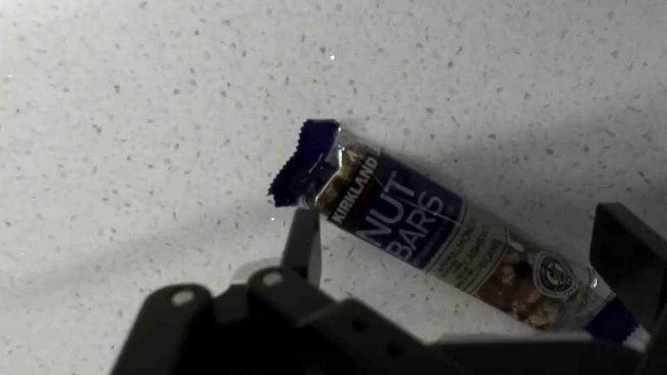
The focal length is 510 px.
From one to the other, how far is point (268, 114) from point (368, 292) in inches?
3.62

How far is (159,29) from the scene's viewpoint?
20.6cm

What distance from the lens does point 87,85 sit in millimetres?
217

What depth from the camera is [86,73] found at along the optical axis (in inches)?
8.47

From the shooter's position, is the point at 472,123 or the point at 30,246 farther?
the point at 30,246

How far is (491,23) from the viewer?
192mm

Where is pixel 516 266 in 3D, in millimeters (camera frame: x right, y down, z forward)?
(74, 32, 202)

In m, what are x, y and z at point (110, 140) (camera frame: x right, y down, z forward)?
(-0.096, -0.020, 0.223)

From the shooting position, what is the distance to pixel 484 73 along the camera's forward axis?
198mm

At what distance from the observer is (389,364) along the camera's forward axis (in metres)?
0.08

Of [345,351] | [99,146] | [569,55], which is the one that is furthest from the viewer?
[99,146]

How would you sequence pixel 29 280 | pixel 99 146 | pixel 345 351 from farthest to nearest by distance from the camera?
1. pixel 29 280
2. pixel 99 146
3. pixel 345 351

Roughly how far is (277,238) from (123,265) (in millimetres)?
74

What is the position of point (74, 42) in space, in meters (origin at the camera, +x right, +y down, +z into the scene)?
(-0.106, -0.060, 0.212)

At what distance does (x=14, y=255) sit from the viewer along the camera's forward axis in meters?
0.25

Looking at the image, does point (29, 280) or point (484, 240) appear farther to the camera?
point (29, 280)

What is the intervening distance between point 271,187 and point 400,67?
0.234 feet

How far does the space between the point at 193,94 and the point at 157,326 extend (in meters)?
0.13

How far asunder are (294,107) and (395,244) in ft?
0.23

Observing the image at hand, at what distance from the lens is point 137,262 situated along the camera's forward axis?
0.24m

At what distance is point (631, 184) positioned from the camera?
20.5 centimetres

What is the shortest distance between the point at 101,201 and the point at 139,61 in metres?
0.07

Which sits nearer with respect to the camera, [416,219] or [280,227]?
[416,219]
